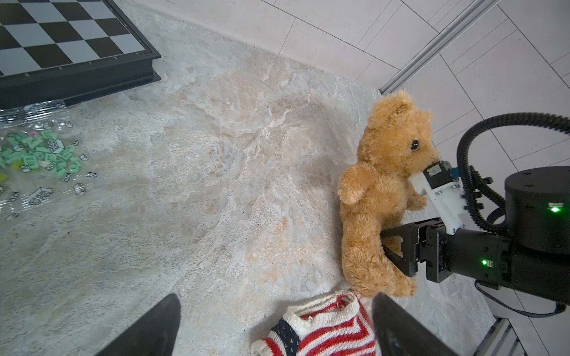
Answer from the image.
[request] If the camera pans right, will the chessboard at (60, 37) drift toward the middle of the frame?
[reply] no
[request] If the golden-tan teddy bear were pushed a little toward the left edge of the frame, would it get farther from the centre?
[reply] no
